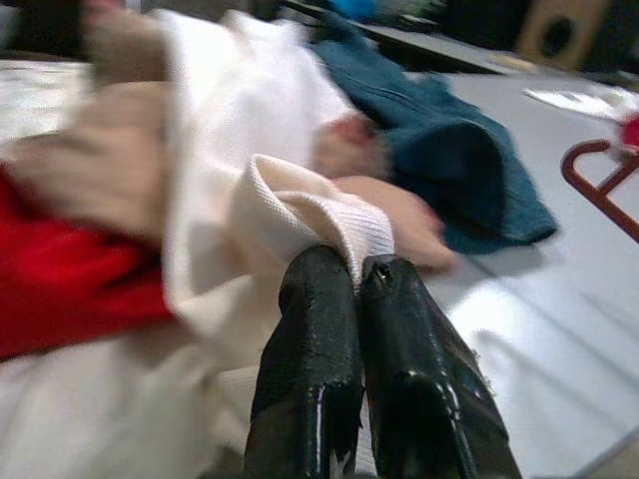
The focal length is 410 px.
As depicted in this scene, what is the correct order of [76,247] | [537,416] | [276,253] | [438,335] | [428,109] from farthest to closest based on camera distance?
1. [428,109]
2. [537,416]
3. [76,247]
4. [276,253]
5. [438,335]

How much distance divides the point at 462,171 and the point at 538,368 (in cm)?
13.4

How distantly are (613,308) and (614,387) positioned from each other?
2.82 inches

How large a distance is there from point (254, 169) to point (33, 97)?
338mm

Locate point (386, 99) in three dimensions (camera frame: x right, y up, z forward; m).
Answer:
(0.052, 0.116, 0.333)

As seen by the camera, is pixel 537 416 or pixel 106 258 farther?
pixel 537 416

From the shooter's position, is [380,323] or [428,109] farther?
[428,109]

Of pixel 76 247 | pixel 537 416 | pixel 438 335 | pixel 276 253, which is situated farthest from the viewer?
pixel 537 416

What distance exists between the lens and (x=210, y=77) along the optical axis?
0.576 ft

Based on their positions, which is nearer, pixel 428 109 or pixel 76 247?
pixel 76 247

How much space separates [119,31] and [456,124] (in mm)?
194

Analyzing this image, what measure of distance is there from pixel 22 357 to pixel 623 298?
0.319 meters

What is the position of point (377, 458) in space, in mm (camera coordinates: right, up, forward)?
(9, -35, 66)

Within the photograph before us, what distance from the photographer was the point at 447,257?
0.641 ft

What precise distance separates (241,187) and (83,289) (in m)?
0.064

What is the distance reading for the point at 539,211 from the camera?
0.947 feet

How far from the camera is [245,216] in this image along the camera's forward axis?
0.101 m

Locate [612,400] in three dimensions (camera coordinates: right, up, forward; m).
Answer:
(0.135, -0.075, 0.189)

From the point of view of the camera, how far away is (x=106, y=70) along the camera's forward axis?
20.3cm

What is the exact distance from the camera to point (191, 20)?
0.206 m

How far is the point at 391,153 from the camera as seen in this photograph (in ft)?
0.821

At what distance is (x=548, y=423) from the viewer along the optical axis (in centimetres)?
17.4

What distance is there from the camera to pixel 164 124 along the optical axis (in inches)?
6.63
